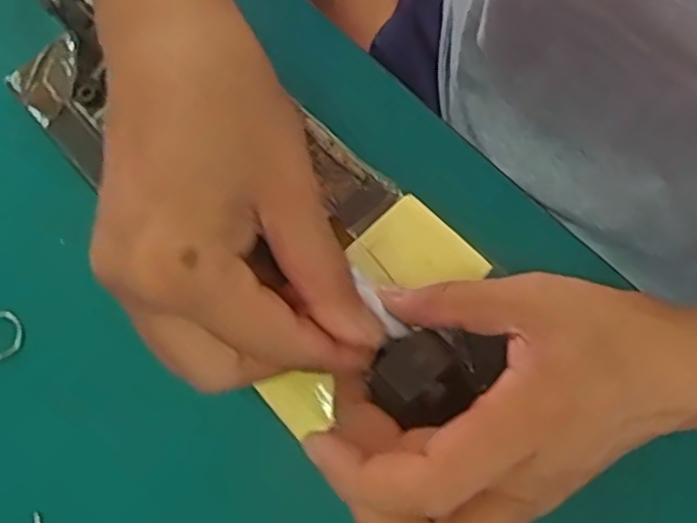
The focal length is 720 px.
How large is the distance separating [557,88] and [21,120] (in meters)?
0.304

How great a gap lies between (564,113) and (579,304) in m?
0.133

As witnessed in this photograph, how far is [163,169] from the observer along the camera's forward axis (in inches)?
8.09

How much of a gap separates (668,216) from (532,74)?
0.096m

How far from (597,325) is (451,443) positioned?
7.3 centimetres

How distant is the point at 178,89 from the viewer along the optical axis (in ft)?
0.691

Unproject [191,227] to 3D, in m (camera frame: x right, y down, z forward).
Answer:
(-0.043, -0.010, 0.204)

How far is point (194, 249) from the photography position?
0.666 feet

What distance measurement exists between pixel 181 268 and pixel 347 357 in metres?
0.075

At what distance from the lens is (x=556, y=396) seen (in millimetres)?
232

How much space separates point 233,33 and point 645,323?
172 mm

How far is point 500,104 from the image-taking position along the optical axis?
16.03 inches

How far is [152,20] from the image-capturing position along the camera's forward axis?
0.711 ft

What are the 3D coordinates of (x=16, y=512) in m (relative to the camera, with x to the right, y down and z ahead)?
(-0.136, 0.103, 0.320)

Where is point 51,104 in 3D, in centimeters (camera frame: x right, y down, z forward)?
(-14.2, -7.8, 35.4)

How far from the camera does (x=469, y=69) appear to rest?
416 millimetres

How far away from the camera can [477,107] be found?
0.426 metres

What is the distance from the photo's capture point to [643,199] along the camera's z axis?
339 mm
